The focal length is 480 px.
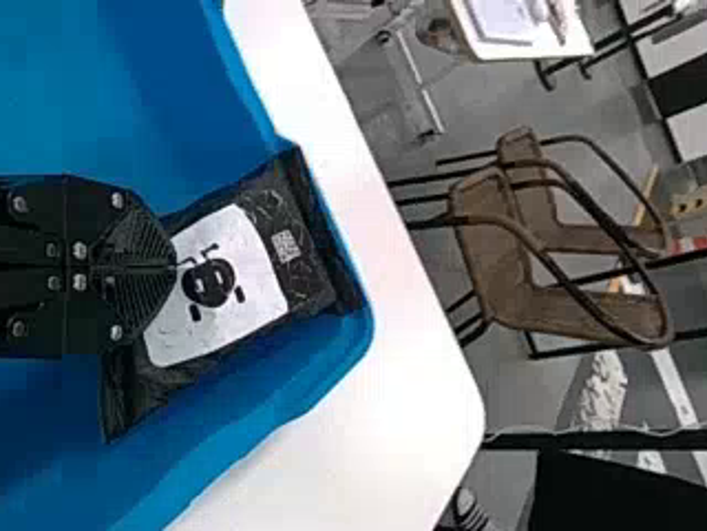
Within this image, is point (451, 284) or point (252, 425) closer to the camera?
point (252, 425)

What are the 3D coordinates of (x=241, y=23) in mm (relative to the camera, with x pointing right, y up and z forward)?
(-86, 187, 363)

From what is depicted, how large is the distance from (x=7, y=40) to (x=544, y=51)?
130.0cm

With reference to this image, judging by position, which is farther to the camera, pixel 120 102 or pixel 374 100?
pixel 374 100

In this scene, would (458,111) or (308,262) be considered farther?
(458,111)

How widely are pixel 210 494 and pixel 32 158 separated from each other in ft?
0.633

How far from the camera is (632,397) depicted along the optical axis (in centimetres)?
326.1

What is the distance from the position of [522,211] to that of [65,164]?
1594 millimetres

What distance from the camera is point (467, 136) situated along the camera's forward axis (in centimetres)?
252.4

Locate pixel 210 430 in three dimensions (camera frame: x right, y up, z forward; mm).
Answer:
(-58, -67, 193)

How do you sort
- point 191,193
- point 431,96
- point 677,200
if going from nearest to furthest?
point 191,193 < point 431,96 < point 677,200

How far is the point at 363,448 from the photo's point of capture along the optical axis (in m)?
0.339

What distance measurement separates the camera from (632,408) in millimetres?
3201

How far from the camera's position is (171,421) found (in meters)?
0.207

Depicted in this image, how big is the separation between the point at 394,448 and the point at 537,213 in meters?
1.545

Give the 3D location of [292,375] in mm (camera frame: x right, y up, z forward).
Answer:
(-29, -51, 224)

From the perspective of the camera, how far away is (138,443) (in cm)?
19.5

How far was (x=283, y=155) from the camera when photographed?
0.252 metres

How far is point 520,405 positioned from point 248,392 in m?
2.233

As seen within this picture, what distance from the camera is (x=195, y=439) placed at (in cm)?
18.9

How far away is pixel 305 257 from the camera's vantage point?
9.50 inches

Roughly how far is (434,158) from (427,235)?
0.406m

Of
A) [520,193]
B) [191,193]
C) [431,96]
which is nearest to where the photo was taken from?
[191,193]
